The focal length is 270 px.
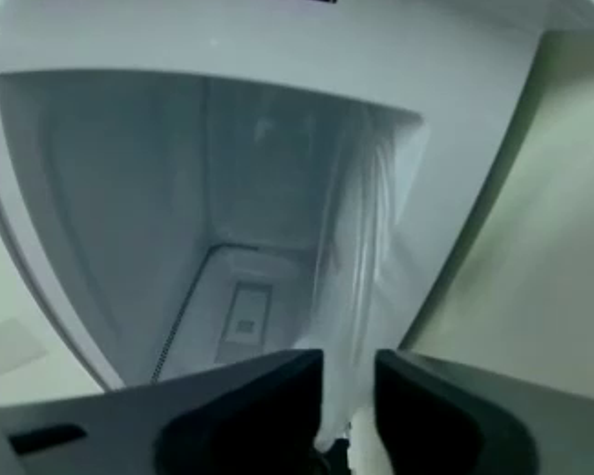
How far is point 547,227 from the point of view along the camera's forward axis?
74 millimetres

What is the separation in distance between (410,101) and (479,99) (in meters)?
0.025

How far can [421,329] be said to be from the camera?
15.9 cm

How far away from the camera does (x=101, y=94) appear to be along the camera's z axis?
0.147 metres

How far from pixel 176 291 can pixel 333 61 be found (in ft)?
1.067

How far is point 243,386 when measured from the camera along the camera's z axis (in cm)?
7.3

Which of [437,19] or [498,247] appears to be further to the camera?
[498,247]

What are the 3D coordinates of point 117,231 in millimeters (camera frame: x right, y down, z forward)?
(-140, -3, 203)

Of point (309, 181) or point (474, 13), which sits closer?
point (474, 13)

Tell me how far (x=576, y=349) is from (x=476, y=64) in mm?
99

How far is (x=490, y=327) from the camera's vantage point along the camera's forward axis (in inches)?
3.97

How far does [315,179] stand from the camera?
38.0 cm

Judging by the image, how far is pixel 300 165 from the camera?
1.216ft

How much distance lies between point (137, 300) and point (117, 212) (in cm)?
8.8

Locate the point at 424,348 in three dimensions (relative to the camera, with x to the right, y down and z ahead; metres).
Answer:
(0.077, 0.070, 0.154)

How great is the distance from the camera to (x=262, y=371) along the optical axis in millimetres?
82

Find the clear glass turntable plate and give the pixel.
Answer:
(359,242)

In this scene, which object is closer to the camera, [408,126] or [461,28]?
[461,28]
